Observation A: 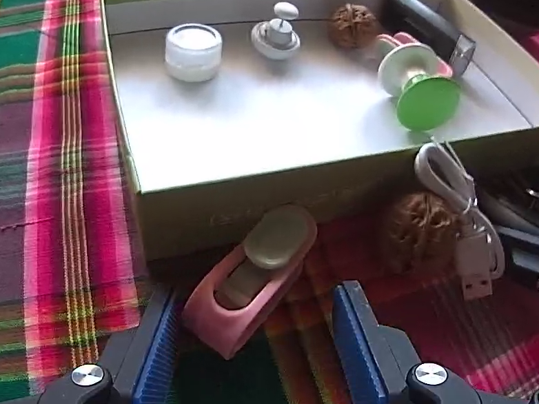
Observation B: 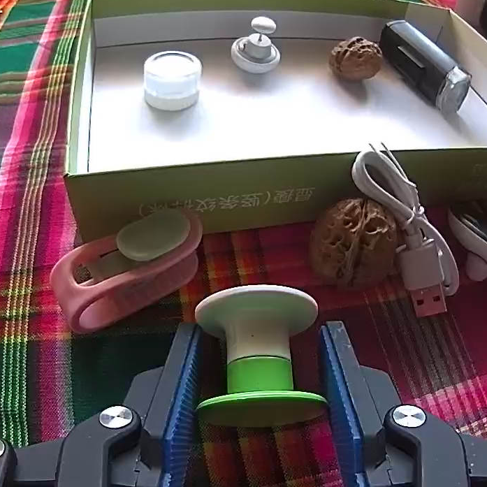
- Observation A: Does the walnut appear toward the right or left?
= right
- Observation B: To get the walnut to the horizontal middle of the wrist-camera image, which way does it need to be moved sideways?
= left
